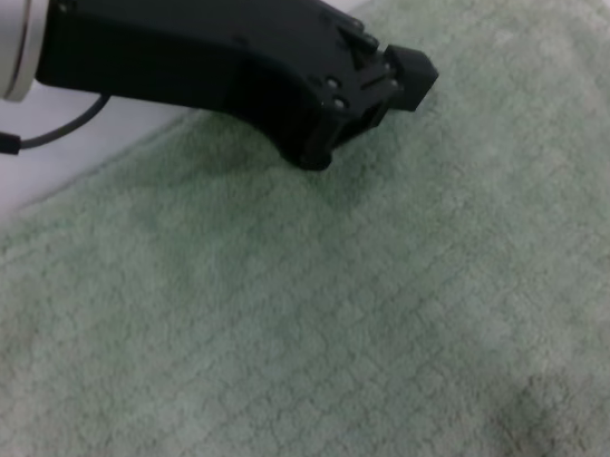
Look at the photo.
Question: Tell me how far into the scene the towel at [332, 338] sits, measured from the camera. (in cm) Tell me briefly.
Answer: The camera sees the towel at [332, 338] at a depth of 23.5 cm.

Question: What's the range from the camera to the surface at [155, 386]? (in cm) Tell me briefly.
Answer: From where the picture was taken, the surface at [155, 386] is about 22.7 cm away.

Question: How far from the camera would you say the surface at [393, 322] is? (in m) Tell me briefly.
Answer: Looking through the camera, the surface at [393, 322] is about 0.238 m away.

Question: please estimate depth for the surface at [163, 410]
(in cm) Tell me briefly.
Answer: The camera sees the surface at [163, 410] at a depth of 22.4 cm.

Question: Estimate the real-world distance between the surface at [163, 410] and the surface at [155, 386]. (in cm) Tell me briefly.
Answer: Taking depth into account, the surface at [163, 410] and the surface at [155, 386] are 0.9 cm apart.

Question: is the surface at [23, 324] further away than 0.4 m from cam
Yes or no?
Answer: No.

